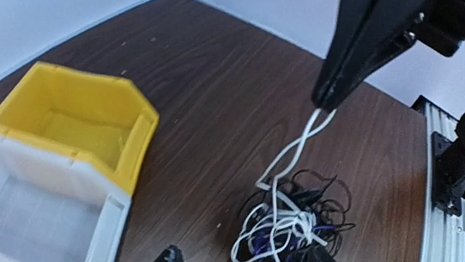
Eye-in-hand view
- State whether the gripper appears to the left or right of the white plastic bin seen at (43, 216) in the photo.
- right
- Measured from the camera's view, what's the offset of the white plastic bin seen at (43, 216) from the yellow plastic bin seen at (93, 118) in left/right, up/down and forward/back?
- left: 0.016 metres, then down: 0.106 metres, then back: 0.108 metres
